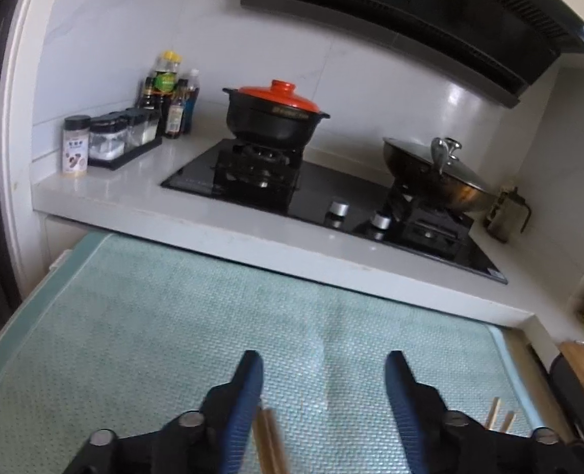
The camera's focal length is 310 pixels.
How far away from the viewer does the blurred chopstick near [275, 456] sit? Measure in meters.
0.111m
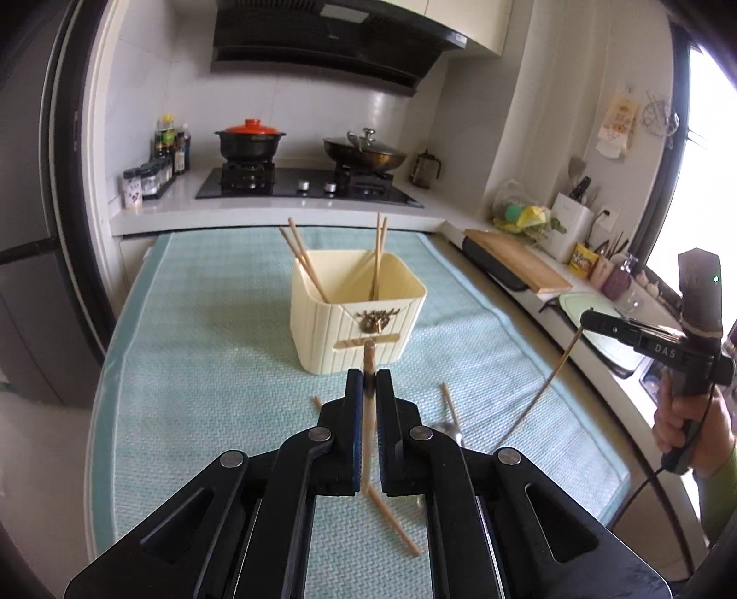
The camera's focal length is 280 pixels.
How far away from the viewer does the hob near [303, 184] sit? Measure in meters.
0.797m
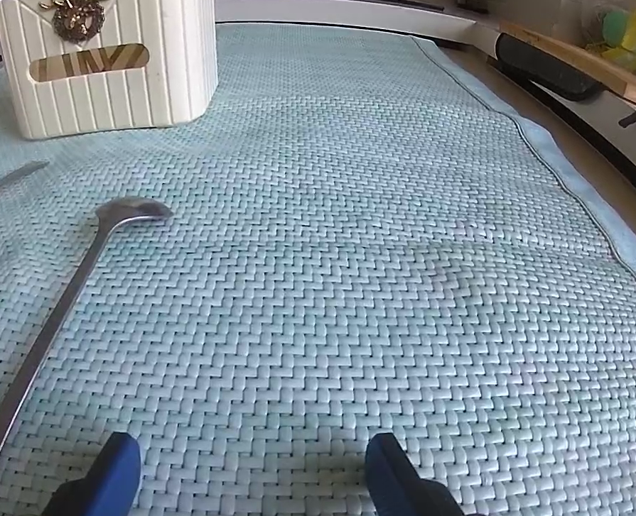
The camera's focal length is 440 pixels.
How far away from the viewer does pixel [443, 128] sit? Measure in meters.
0.334m
